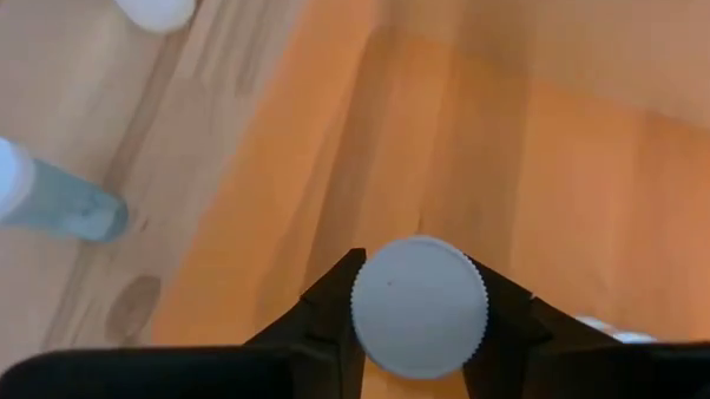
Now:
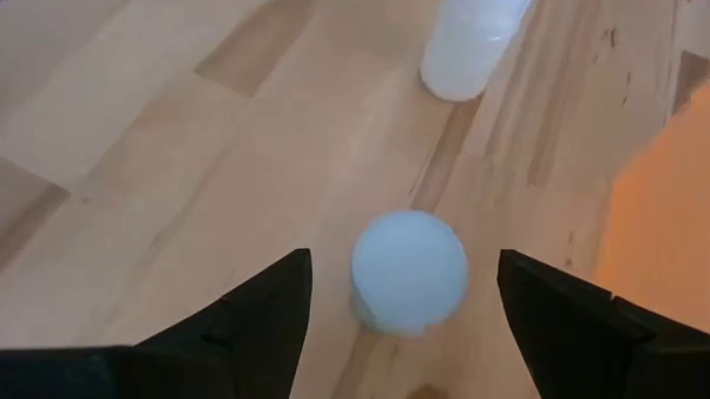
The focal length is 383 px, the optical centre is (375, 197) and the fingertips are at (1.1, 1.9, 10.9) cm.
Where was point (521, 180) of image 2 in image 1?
[230, 92]
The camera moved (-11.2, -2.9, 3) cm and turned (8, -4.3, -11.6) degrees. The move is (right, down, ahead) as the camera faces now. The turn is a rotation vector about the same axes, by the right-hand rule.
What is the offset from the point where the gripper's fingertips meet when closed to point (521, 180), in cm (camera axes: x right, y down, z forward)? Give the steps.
Same point in image 1: (230, 92)
Lens distortion: small
Without the rotation = (230, 92) rotated by (-8, 4.3, 11.6) degrees = (283, 127)
Parallax in x = 283 − 521 = -238 px
Pixels from centre = 283 − 375 = -92 px
Depth = (focal length × move right − pixels from centre × move ahead) / parallax = (383 × (-11.2) − (-92) × 3) / (-238) = (-4289.6 − (-276)) / (-238) = -4013.6 / (-238) = 16.9 cm
Right of the camera = (x − centre x) × depth / focal length = (521 − 375) × 16.9 / 383 = 6.4 cm
Down from the camera = (y − centre y) × depth / focal length = (180 − 197) × 16.9 / 383 = -0.8 cm
From the fingertips = (right, down, depth) − fingertips = (6.4, -0.8, 16.9) − (1.1, 1.9, 10.9) = (5.3, -2.7, 6.0) cm
Between the fingers? no
